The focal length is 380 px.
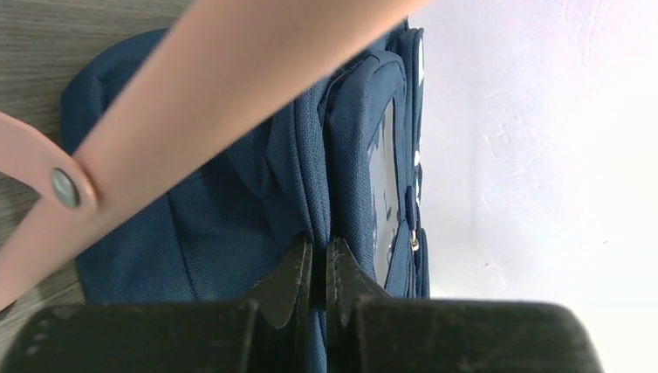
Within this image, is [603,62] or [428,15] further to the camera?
[428,15]

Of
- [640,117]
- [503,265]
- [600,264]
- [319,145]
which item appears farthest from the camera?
[503,265]

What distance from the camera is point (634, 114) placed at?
20.82 inches

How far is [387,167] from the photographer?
0.683 ft

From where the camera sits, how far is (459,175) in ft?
2.17

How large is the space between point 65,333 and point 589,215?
27.88 inches

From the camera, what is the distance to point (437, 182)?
68.3 centimetres

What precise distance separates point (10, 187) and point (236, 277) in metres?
0.11

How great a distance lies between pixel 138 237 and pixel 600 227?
664mm

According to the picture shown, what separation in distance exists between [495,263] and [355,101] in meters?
0.64

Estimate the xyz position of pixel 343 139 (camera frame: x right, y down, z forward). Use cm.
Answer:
(0.5, -1.7, 13.7)

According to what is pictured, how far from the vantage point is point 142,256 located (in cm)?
17.0

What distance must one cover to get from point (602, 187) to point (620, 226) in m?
0.07

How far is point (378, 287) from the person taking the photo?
8.9 cm

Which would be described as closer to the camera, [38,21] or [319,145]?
[319,145]

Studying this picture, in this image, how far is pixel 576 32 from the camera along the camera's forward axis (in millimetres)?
531

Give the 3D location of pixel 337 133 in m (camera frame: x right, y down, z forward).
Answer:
(0.003, -0.019, 0.137)

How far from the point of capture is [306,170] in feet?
0.42

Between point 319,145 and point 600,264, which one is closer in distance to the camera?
point 319,145

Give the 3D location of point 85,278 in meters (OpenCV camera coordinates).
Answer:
(-0.121, 0.045, 0.183)

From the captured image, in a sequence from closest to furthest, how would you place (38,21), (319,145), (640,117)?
(319,145), (38,21), (640,117)

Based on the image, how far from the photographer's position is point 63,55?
17.7 cm

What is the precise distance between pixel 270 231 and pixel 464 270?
644 mm
